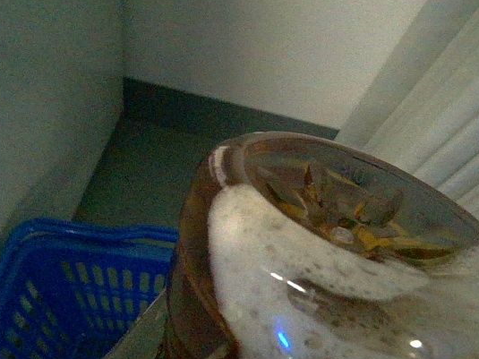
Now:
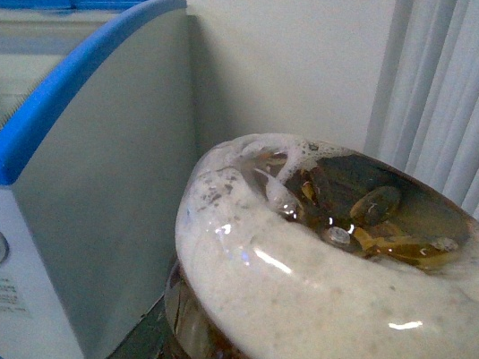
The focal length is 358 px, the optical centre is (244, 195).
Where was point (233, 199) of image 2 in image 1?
moved
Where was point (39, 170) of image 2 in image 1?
out of view
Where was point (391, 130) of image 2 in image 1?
[391, 141]
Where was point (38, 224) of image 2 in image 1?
out of view
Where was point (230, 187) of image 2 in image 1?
moved
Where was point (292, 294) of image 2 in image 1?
moved
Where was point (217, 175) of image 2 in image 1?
moved
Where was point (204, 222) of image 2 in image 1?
moved
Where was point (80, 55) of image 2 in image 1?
out of view
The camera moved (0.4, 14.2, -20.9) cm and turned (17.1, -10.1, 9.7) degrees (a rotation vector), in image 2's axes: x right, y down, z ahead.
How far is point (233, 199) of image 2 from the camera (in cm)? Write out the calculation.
In image 1: it moved, so can't triangulate
Estimated depth ≈ 6.7 cm
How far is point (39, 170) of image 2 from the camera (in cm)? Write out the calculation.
In image 1: out of view, so can't triangulate
Estimated depth ≈ 29.9 cm
